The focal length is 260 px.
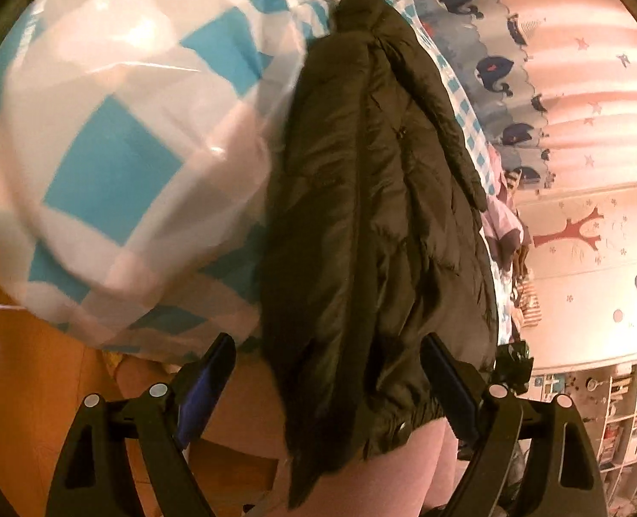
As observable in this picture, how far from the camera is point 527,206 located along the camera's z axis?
1.626 metres

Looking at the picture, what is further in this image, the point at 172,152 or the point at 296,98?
the point at 296,98

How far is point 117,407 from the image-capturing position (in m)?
0.059

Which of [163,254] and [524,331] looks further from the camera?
[524,331]

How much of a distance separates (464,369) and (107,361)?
49.4cm

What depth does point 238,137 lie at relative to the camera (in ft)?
0.442

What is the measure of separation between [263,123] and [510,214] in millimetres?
1138

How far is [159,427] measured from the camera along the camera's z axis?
5.2 cm

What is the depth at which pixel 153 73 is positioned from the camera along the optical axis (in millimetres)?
86

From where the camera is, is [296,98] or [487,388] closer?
[487,388]

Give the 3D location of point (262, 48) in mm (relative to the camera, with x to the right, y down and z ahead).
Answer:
(-40, -145, 138)

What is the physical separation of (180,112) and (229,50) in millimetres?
59

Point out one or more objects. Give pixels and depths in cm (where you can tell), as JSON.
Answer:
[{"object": "whale-print curtain", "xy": [499, 72], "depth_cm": 81.4}, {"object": "dark olive-black puffy jacket", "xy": [371, 226]}]

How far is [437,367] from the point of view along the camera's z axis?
0.302 ft

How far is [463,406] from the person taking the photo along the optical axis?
0.068 meters

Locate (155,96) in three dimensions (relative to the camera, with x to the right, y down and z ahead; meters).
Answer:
(-0.079, -0.079, 0.092)

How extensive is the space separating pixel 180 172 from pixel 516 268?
1689mm

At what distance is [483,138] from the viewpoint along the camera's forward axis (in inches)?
37.46
